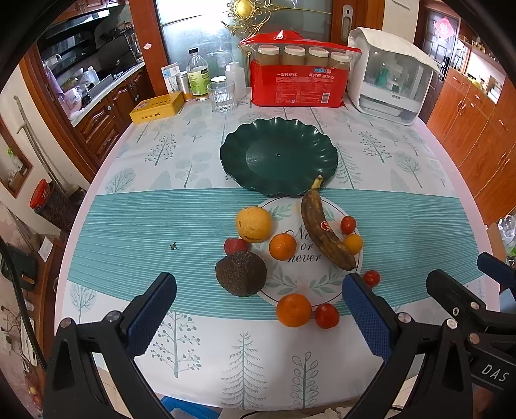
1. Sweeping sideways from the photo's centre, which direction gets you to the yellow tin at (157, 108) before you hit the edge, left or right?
left
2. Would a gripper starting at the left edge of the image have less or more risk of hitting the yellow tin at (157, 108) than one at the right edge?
more
